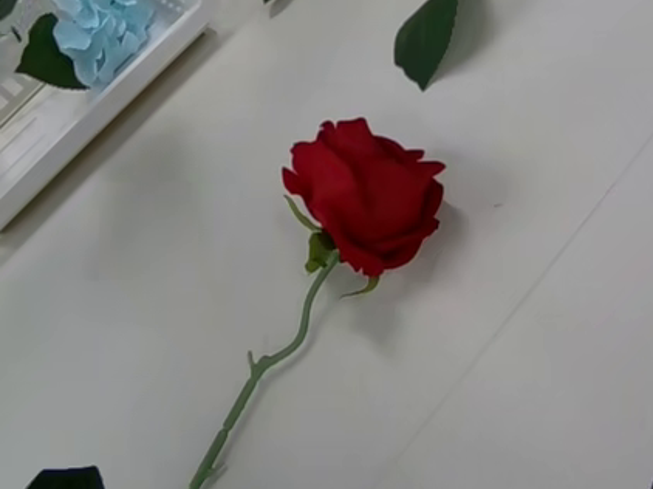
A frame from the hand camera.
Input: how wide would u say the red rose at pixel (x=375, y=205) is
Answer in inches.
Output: approx. 3.4 inches
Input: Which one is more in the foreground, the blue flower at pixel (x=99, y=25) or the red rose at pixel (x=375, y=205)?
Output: the red rose
